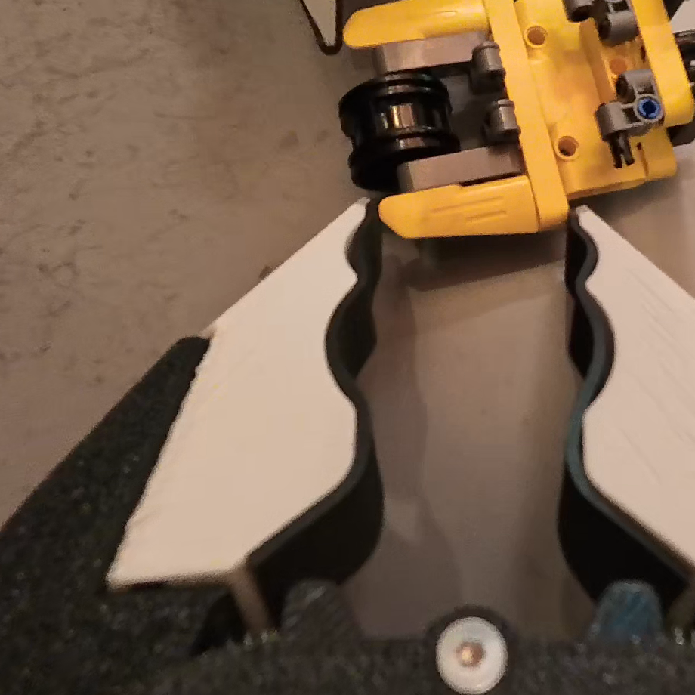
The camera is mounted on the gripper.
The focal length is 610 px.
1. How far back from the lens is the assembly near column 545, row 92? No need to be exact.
about 14 centimetres
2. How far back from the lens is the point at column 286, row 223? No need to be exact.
about 18 centimetres
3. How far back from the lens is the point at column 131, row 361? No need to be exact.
about 19 centimetres
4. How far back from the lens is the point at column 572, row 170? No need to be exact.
about 14 centimetres
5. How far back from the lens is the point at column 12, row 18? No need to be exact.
about 23 centimetres
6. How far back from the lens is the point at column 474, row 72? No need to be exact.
about 15 centimetres
